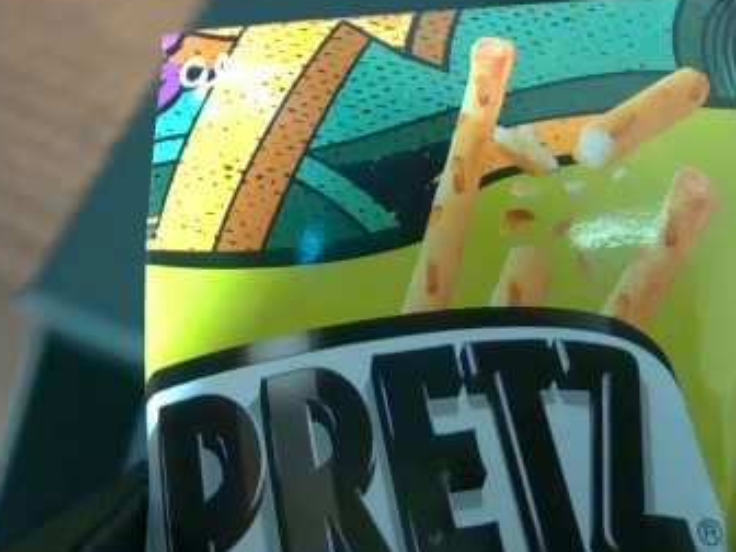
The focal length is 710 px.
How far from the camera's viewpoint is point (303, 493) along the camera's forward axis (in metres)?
0.072

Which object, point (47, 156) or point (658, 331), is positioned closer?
point (658, 331)

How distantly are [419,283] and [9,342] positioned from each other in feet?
0.838

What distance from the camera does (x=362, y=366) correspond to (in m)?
0.076

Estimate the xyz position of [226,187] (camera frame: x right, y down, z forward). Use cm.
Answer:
(-1.7, -1.1, 8.8)

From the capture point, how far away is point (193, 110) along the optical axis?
0.301 ft

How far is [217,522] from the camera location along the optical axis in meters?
0.073

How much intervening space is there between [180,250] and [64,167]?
0.213 m

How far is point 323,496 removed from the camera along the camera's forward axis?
0.072 metres

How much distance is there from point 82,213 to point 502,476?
16.1 centimetres

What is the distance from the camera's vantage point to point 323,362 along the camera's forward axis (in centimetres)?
7.7

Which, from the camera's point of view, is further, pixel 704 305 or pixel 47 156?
pixel 47 156

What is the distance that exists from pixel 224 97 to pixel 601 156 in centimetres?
4.8

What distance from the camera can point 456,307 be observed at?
3.09 inches

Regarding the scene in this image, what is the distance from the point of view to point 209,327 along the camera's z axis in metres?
0.082

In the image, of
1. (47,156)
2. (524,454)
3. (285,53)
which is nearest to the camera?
(524,454)

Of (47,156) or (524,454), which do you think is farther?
(47,156)

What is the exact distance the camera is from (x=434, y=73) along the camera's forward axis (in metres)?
0.089

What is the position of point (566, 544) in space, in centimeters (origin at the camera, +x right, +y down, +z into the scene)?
(1.9, 2.5, 6.7)

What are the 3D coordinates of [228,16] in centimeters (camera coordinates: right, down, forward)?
(-4.2, -7.9, 21.6)

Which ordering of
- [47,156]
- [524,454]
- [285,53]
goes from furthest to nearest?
[47,156] → [285,53] → [524,454]
